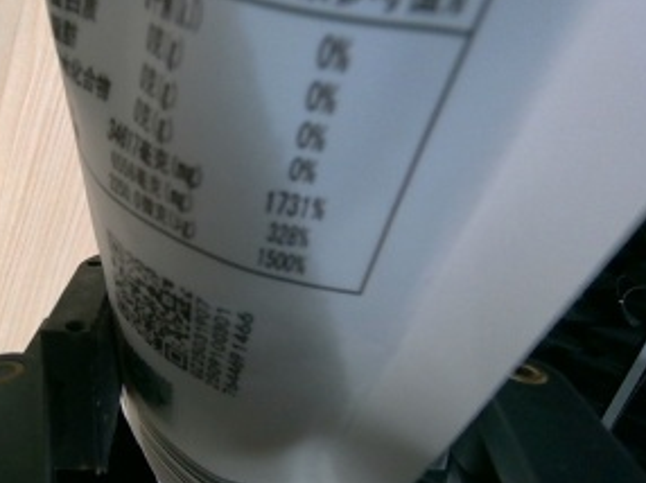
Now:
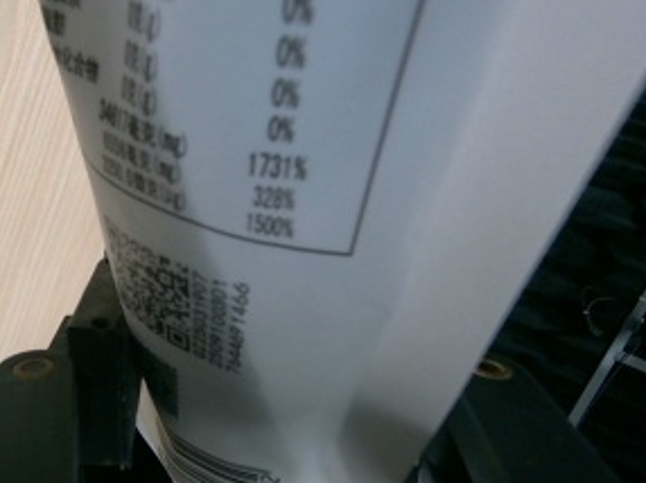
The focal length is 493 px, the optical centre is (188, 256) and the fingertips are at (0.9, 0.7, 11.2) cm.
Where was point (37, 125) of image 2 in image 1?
[58, 137]
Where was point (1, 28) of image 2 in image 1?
[21, 42]
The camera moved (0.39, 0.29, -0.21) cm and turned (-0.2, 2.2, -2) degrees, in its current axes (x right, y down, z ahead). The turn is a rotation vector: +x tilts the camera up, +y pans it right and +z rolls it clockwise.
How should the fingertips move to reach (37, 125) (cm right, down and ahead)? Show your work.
In image 1: (58, 137)
Lens distortion: small
Corrected for the turn = (58, 137) rotated by (0.2, -2.2, 2) degrees = (42, 129)
Parallax in x = 42 - 37 = 5 px, too small to triangulate
Estimated depth: about 27.0 cm
Right of the camera: about -8.4 cm
Down from the camera: about -7.3 cm
Offset = (right, down, depth) - fingertips = (-8.4, -7.3, 27.0) - (0.9, 0.7, 11.2) = (-9.3, -8.0, 15.8) cm
Is that point where the fingertips would close? no
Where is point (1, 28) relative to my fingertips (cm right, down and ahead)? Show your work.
In image 1: (21, 42)
Lens distortion: small
Corrected for the turn = (21, 42) rotated by (0.2, -2.2, 2) degrees = (7, 31)
Parallax in x = 7 - 1 = 6 px, too small to triangulate
Estimated depth: about 21.4 cm
Right of the camera = (x - centre x) * depth / focal length = (1 - 188) * 21.4 / 493 = -8.1 cm
Down from the camera = (y - centre y) * depth / focal length = (28 - 256) * 21.4 / 493 = -9.9 cm
Offset = (right, down, depth) - fingertips = (-8.1, -9.9, 21.4) - (0.9, 0.7, 11.2) = (-9.0, -10.6, 10.2) cm
Is that point where the fingertips would close? no
